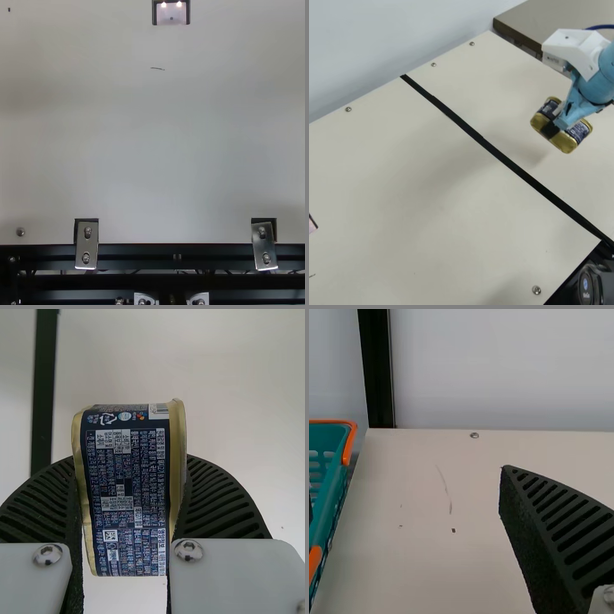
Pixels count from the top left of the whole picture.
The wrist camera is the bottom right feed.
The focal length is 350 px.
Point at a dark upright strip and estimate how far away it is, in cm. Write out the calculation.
Location: (375, 354)
Opposite edges: (361, 346), (391, 345)
Apparent size = √((391 - 361)² + (346 - 345)²) = 30 px
Physical size ≈ 4.2 cm
Distance = focal length × physical size / apparent size = 350 × 4.2 / 30 = 49.0 cm
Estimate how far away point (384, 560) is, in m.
0.366
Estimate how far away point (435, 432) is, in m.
0.558
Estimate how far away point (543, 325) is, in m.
0.511
